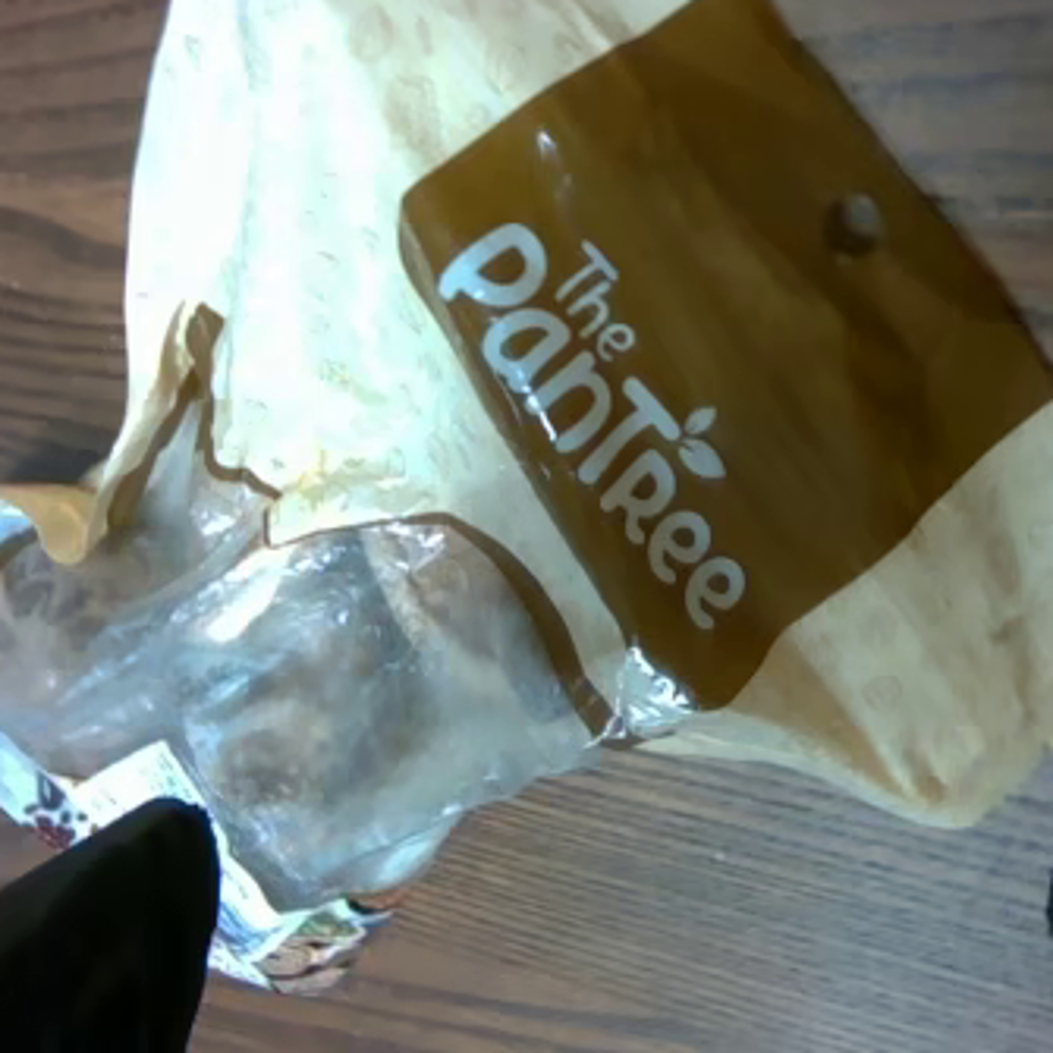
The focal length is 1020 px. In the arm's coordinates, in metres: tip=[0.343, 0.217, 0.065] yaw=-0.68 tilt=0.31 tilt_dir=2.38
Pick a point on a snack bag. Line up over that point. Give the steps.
Snack bag: at (667, 435)
Going straight down, the gripper lands at: (742, 629)
Error right in the image: about -0.012 m
Error up in the image: about 0.024 m
Image right, in the arm's axes = (cos(yaw), sin(yaw)) = (cos(-0.68), sin(-0.68)) = (0.778, -0.629)
Image up, in the arm's axes = (-sin(yaw), cos(yaw)) = (0.629, 0.778)
Move = error right * image right + error up * image up = -0.012 * (0.778, -0.629) + 0.024 * (0.629, 0.778) = (0.006, 0.026) m
New position = tip + move = (0.343, 0.217) + (0.006, 0.026) = (0.349, 0.243) m
Distance to move = sqrt(0.006^2 + 0.026^2) = 0.027 m
Lined up before the move (within 0.02 m)? 0.027 >= 0.02, so no
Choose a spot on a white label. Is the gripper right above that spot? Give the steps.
White label: at (143, 768)
Going straight down, the gripper lands at: (742, 629)
Error right in the image: about -0.097 m
Error up in the image: about -0.040 m
Image right, in the arm's axes = (cos(yaw), sin(yaw)) = (cos(-0.68), sin(-0.68)) = (0.778, -0.629)
Image up, in the arm's axes = (-sin(yaw), cos(yaw)) = (0.629, 0.778)
Move = error right * image right + error up * image up = -0.097 * (0.778, -0.629) + (-0.040) * (0.629, 0.778) = (-0.101, 0.030) m
New position = tip + move = (0.343, 0.217) + (-0.101, 0.030) = (0.242, 0.247) m
Distance to move = sqrt((-0.101)^2 + 0.030^2) = 0.105 m
Lined up (within 0.02 m)? 0.105 >= 0.02, so no
